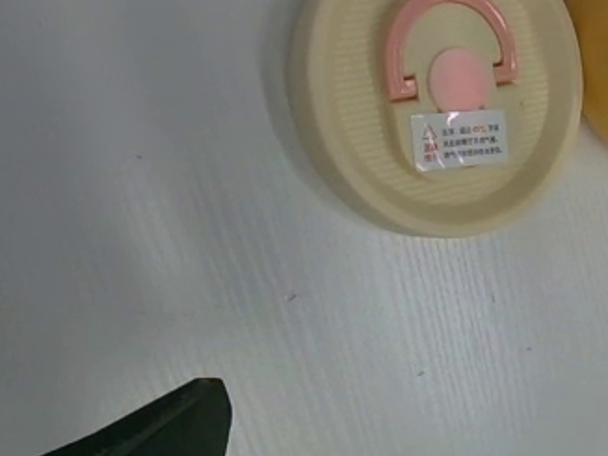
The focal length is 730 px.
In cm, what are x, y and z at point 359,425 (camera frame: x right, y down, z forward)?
(2.2, 7.7, 28.1)

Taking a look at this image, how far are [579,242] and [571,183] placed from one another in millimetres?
27

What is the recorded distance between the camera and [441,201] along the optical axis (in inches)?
10.79

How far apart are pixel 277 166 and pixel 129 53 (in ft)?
0.196

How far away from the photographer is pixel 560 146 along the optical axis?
0.283m

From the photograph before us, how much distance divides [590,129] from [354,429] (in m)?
0.163

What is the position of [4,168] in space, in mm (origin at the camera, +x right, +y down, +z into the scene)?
(-91, -17, 243)

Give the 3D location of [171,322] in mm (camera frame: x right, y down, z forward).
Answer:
(-45, 33, 259)

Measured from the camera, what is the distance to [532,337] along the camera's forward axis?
0.995 ft

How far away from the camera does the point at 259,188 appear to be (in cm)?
26.6

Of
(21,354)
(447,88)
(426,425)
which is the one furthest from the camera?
(426,425)

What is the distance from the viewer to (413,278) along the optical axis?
285 mm

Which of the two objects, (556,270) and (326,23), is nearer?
(326,23)

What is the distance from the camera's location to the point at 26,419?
0.247 meters

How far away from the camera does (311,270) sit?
27.3cm

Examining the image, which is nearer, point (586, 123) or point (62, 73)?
point (62, 73)

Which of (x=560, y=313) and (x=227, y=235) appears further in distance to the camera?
(x=560, y=313)

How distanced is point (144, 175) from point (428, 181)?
100 mm

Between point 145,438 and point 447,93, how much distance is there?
0.190m

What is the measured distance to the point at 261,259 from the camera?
10.52 inches

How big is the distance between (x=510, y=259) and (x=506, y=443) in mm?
81

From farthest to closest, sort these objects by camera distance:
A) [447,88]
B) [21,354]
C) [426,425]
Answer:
[426,425]
[447,88]
[21,354]

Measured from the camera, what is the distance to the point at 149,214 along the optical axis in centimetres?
25.6
